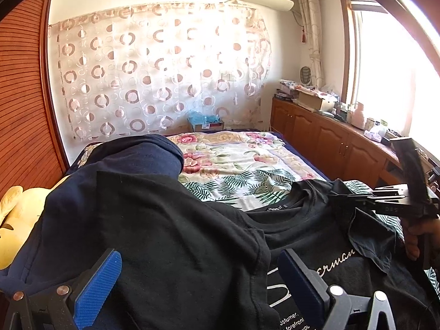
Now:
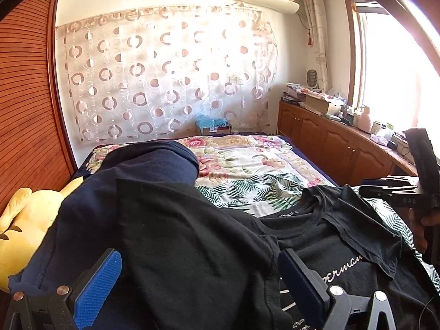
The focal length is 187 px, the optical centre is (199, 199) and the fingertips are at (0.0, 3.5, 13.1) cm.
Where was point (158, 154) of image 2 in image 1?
[141, 147]
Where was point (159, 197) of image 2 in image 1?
[139, 189]
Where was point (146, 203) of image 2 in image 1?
[126, 196]
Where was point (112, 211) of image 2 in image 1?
[94, 204]
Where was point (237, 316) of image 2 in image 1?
[221, 312]
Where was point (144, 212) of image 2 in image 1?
[124, 205]
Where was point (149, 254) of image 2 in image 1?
[127, 246]
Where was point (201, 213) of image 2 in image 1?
[182, 205]
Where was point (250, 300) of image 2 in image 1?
[235, 295]
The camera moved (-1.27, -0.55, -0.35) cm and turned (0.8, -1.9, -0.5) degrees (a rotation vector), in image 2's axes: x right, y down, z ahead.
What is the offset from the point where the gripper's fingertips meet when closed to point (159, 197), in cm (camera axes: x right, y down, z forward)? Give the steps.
Same point in image 1: (139, 189)
Lens distortion: too large to triangulate
Estimated depth ≈ 17.1 cm
Right of the camera = (x - centre x) · depth / focal length = (159 - 199) · 17.1 / 187 = -3.7 cm
Down from the camera = (y - centre y) · depth / focal length = (197 - 199) · 17.1 / 187 = -0.2 cm
From the fingertips = (right, down, depth) - fingertips = (-3.7, -0.2, 17.1) - (0.0, 3.5, 13.1) = (-3.7, -3.7, 4.0) cm
Between the fingers? no
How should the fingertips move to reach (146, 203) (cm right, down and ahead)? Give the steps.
Same point in image 1: (126, 196)
Lens distortion: too large to triangulate
Estimated depth ≈ 16.6 cm
Right of the camera = (x - centre x) · depth / focal length = (146 - 199) · 16.6 / 187 = -4.7 cm
Down from the camera = (y - centre y) · depth / focal length = (203 - 199) · 16.6 / 187 = 0.4 cm
From the fingertips = (right, down, depth) - fingertips = (-4.7, 0.4, 16.6) - (0.0, 3.5, 13.1) = (-4.7, -3.1, 3.5) cm
Between the fingers? no
